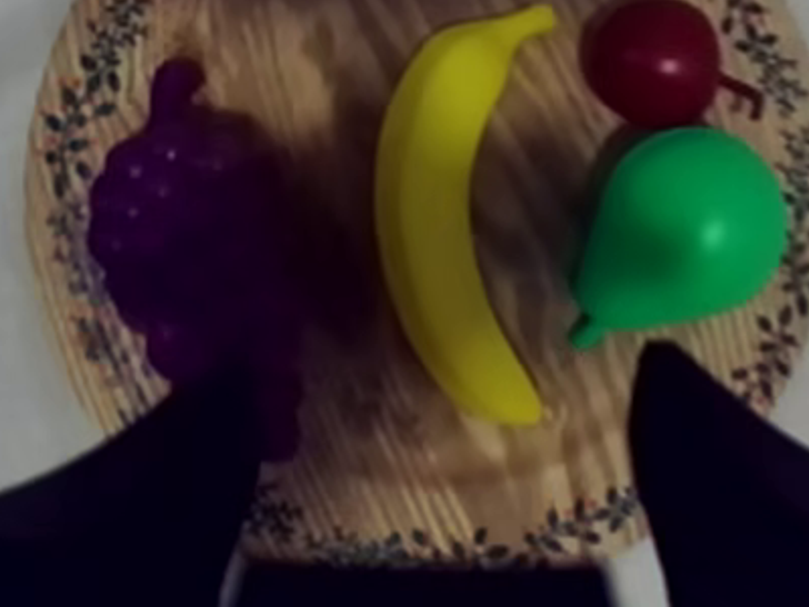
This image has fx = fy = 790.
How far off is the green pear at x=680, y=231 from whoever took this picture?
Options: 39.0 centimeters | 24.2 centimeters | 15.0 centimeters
24.2 centimeters
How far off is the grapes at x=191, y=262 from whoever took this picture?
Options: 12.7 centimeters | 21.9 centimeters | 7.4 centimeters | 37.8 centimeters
21.9 centimeters
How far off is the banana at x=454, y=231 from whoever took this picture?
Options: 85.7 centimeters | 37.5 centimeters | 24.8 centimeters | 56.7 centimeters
24.8 centimeters
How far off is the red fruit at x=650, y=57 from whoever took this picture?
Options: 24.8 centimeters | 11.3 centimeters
24.8 centimeters
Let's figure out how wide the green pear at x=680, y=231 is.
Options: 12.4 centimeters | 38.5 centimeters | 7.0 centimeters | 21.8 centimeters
7.0 centimeters
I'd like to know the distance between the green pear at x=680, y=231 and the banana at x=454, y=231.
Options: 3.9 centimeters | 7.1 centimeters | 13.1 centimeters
7.1 centimeters
